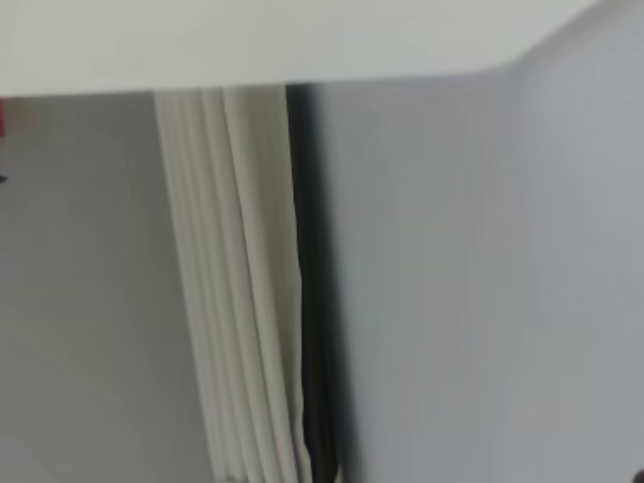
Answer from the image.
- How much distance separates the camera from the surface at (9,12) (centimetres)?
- ~49.8 centimetres
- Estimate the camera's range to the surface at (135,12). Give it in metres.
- ~0.516 metres
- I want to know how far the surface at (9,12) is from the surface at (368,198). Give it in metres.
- ~0.551 metres
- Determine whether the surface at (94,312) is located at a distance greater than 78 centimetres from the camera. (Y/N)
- Y
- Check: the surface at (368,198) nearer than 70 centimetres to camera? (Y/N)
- N
